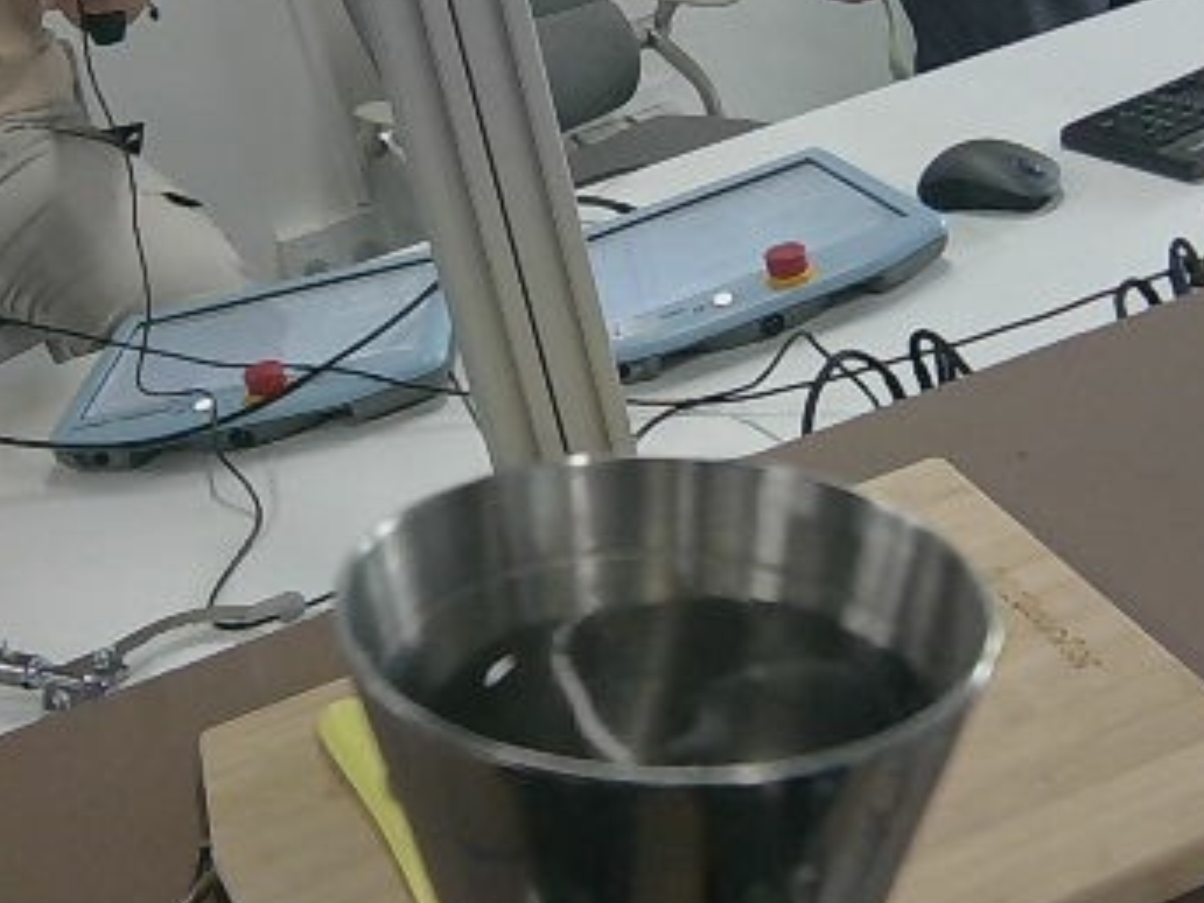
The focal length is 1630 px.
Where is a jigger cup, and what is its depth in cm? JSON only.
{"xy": [659, 806], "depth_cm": 18.7}
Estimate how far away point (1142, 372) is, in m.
0.745
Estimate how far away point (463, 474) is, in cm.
103.2
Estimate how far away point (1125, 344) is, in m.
0.771
